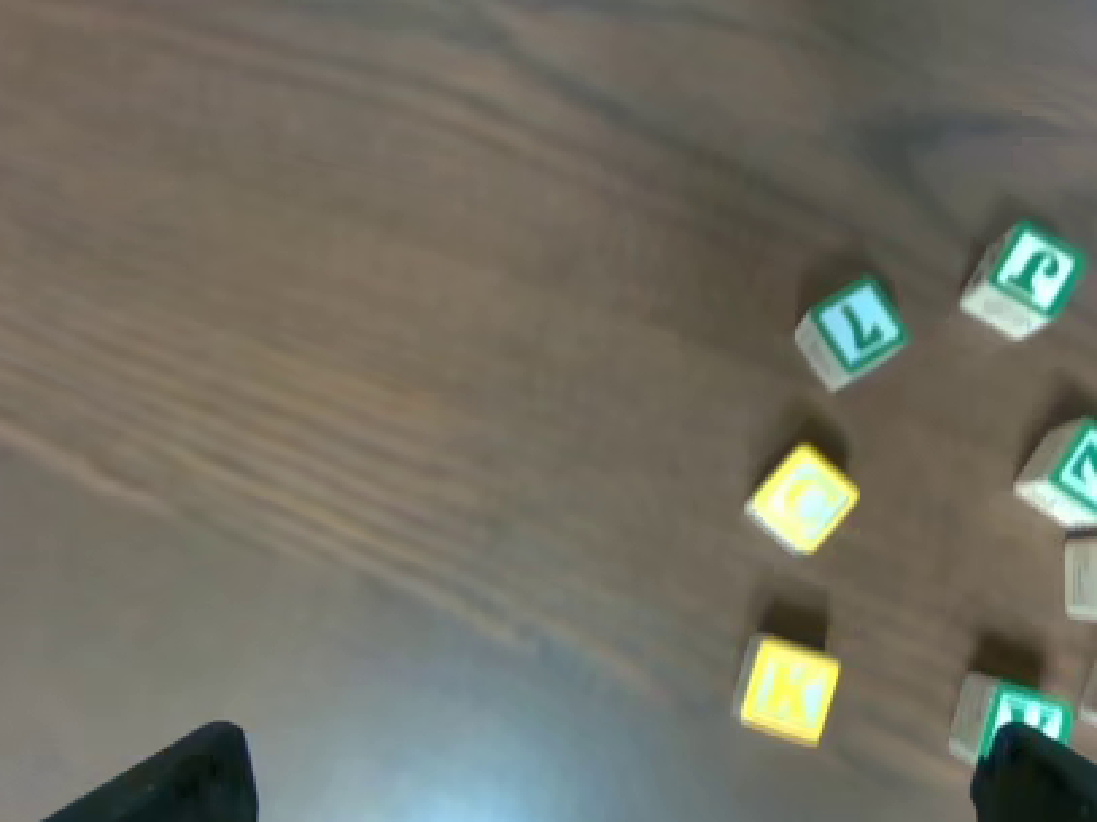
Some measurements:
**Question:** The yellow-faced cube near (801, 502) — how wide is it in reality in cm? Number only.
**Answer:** 3.4

